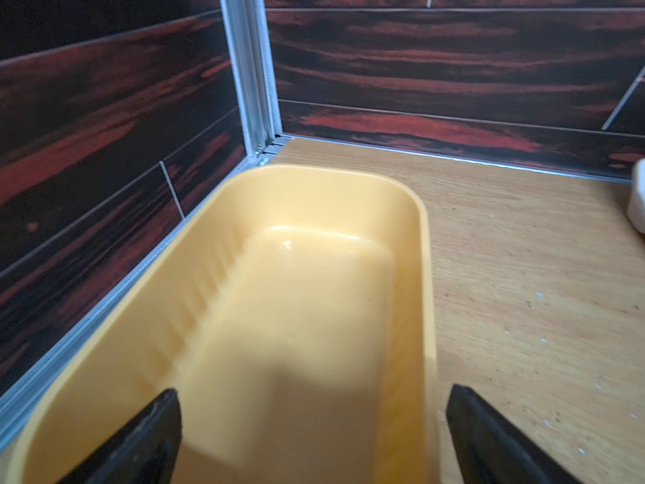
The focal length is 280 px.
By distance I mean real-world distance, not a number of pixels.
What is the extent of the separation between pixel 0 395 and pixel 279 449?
0.815 feet

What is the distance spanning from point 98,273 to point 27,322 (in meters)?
0.065

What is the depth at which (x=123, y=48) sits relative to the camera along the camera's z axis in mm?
261

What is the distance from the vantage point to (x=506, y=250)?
0.270 m

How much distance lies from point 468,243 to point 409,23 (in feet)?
0.827

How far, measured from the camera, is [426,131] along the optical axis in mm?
407

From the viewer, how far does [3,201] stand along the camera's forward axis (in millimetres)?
198

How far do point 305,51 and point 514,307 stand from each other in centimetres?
37.3

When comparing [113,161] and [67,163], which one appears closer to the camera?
[67,163]

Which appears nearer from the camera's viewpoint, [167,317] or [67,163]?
[167,317]

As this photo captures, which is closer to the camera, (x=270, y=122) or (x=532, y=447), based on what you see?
(x=532, y=447)

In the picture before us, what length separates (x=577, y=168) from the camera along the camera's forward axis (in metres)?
0.393

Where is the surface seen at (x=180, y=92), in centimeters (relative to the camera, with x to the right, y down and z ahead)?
(-17.5, -17.2, 33.6)

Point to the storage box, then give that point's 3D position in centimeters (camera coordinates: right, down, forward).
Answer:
[311,194], at (-1.0, -4.1, 25.6)

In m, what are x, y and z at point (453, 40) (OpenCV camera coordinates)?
(0.156, -0.226, 0.340)

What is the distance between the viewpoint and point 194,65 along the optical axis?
34.8 cm

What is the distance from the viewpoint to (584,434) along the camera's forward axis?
0.167 metres

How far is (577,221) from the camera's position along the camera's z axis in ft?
0.979
